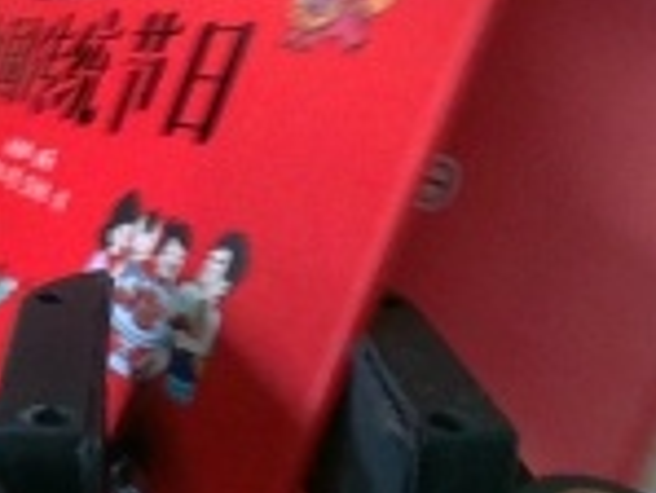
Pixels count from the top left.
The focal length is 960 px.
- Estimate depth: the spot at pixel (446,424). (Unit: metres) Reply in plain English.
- 0.073 metres from the camera.
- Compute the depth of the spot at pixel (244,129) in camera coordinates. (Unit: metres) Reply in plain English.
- Roughly 0.099 metres.
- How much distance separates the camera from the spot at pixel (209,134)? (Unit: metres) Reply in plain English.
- Around 0.108 metres.
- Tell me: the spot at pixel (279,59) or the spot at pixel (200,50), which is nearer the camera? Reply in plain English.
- The spot at pixel (279,59), it seems.
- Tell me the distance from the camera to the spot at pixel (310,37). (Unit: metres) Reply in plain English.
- About 0.095 metres from the camera.
